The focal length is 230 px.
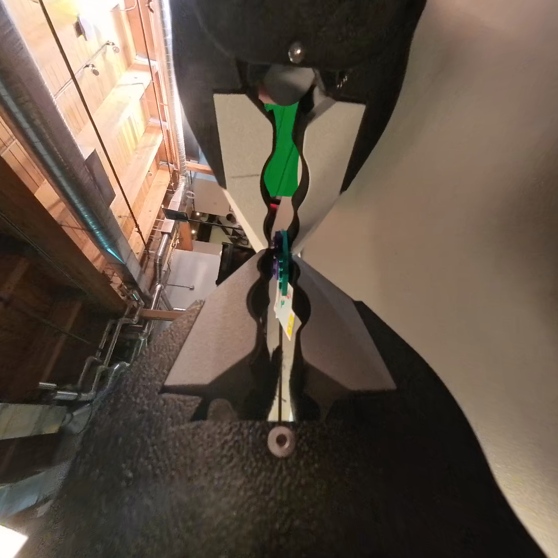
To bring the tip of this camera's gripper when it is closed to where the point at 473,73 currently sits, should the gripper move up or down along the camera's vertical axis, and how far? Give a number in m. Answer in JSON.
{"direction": "up", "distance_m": 0.097}

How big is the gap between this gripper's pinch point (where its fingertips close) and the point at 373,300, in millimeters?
90

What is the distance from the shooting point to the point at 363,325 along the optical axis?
0.084 meters

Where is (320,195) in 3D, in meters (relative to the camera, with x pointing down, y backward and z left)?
(-0.046, -0.129, -0.023)

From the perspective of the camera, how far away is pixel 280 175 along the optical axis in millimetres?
406

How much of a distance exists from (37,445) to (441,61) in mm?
5208

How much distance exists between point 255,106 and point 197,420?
116 millimetres

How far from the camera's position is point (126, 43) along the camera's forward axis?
14.760 feet

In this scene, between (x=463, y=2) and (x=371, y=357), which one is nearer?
(x=371, y=357)

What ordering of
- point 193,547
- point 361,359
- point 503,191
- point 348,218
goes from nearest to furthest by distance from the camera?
1. point 193,547
2. point 361,359
3. point 503,191
4. point 348,218

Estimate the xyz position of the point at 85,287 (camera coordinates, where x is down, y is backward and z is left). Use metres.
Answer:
(0.132, -3.606, 2.984)

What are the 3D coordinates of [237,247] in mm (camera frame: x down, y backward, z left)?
(-305, -2265, 403)

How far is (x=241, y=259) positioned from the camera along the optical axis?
225.2 centimetres

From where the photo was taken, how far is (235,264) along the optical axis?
2.203 meters

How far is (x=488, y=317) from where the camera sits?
0.104 m

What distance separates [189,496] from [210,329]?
0.046 metres

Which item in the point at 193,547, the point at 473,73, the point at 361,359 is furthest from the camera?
the point at 473,73

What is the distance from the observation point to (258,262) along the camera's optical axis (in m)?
0.118

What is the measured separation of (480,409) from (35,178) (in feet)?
14.627

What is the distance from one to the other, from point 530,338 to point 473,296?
1.06 inches

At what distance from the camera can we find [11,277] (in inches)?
98.32

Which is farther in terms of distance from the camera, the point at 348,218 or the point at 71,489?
the point at 348,218

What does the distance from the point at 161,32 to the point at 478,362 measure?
21.608ft

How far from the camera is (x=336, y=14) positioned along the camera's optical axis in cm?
8.0

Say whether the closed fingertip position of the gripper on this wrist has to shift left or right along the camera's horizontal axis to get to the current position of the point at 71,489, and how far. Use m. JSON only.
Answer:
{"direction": "left", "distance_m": 0.041}

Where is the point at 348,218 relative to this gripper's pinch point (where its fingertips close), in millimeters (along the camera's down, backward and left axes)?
(-50, -100, -74)

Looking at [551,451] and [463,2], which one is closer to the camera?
[551,451]
